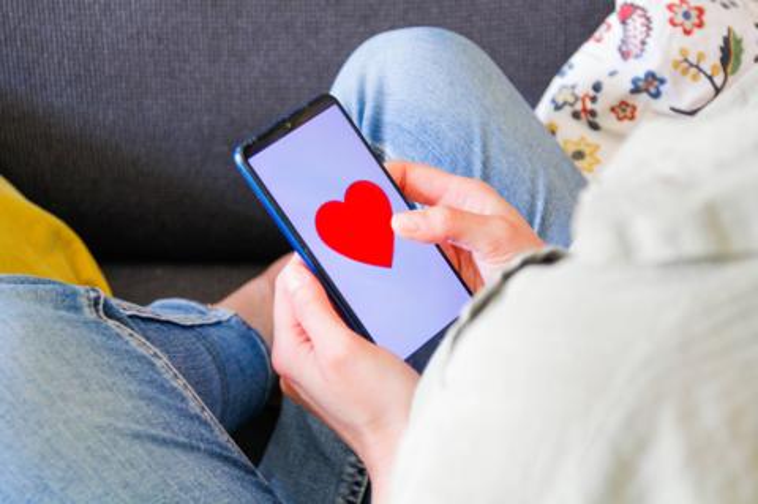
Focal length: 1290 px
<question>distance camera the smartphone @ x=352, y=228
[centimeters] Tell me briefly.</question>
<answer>Looks like 67.4 cm.</answer>
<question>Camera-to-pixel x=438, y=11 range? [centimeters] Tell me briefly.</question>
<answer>Somewhere near 87.9 cm.</answer>
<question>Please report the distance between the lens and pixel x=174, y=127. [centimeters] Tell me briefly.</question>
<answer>Looks like 86.1 cm.</answer>
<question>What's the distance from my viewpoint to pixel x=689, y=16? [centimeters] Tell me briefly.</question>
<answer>Approximately 83.1 cm.</answer>
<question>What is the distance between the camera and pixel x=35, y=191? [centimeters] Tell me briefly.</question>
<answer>I'd say 86.5 cm.</answer>
